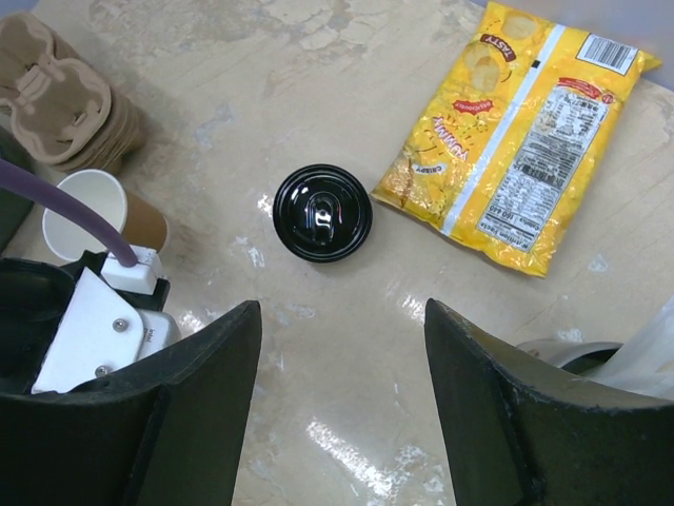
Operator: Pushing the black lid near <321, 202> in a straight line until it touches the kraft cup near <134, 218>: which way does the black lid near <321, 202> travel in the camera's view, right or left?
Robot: left
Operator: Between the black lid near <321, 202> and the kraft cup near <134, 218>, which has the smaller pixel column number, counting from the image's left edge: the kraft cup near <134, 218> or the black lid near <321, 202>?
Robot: the kraft cup
